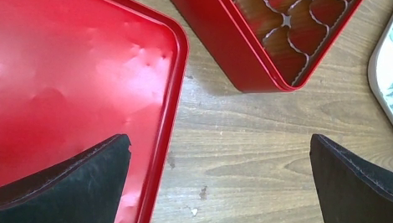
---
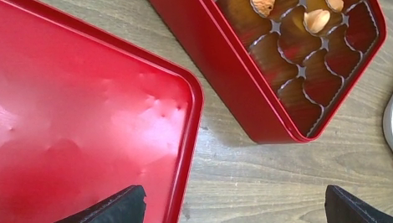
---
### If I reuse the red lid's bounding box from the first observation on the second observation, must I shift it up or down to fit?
down

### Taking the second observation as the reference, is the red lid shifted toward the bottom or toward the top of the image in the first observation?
toward the top

